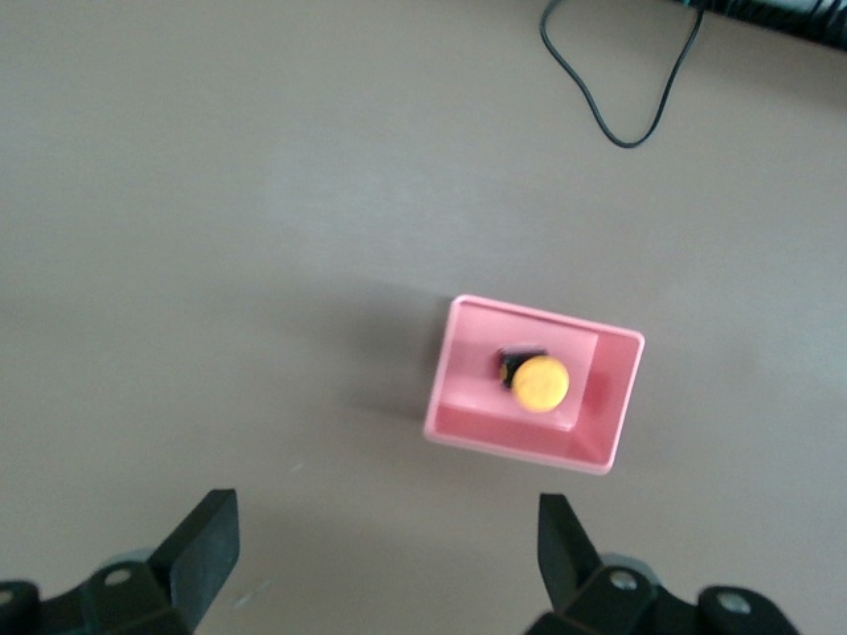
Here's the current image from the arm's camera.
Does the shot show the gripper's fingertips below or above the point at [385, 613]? Above.
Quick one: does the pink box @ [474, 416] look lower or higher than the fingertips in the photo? Higher.
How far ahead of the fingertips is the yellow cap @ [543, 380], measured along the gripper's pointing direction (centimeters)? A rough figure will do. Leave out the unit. 20
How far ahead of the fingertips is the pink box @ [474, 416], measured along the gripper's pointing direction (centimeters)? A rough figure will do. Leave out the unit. 27
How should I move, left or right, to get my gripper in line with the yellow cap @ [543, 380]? right
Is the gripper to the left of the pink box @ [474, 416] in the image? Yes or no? Yes.
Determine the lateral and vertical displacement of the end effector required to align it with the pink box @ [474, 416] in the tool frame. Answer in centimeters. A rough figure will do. 5 to the right, 5 down
